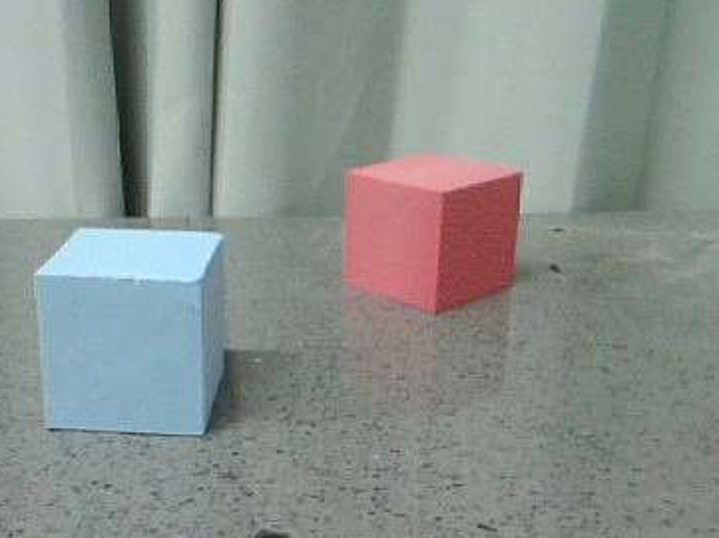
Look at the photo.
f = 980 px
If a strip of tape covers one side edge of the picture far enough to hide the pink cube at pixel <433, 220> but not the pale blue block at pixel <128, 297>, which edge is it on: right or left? right
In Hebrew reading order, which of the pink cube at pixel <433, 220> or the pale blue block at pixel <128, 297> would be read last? the pale blue block
